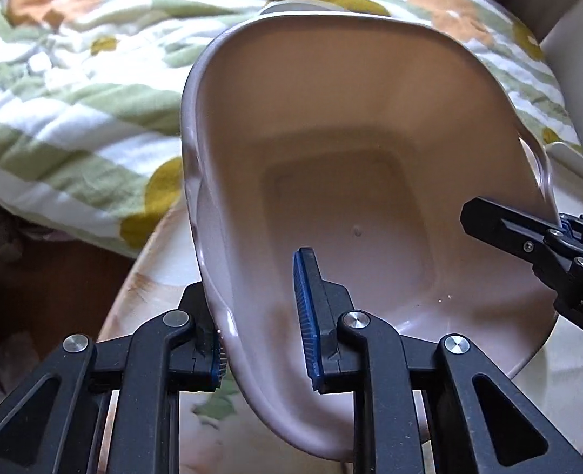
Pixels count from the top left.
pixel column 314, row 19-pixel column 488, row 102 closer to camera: pixel column 314, row 19
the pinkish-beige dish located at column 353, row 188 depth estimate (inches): 6.2
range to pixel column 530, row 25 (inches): 33.0
